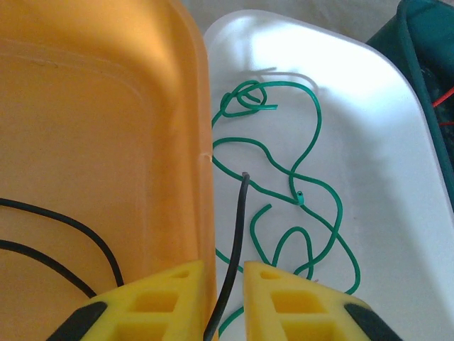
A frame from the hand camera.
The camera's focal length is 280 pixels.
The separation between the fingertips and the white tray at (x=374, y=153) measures 18.0 centimetres.
